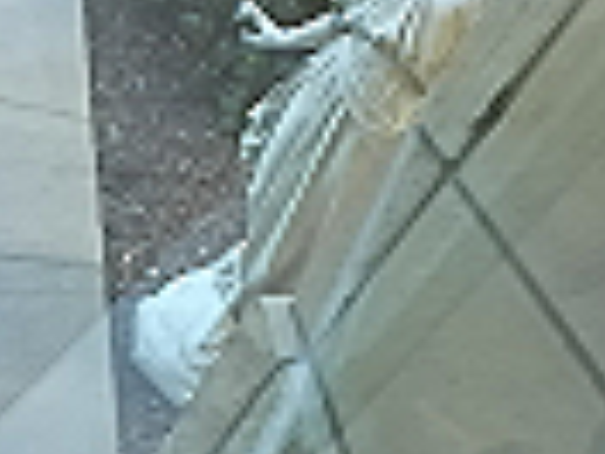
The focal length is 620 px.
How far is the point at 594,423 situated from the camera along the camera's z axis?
0.19 metres

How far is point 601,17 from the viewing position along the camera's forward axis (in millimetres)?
202

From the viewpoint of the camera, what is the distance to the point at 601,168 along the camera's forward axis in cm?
19.6

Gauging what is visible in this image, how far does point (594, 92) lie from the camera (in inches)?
7.95

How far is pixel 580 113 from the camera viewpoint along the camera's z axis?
0.20 metres

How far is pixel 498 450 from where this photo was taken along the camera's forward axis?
0.22 metres

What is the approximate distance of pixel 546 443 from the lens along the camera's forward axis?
203mm

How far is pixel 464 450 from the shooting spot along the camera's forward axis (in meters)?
0.23
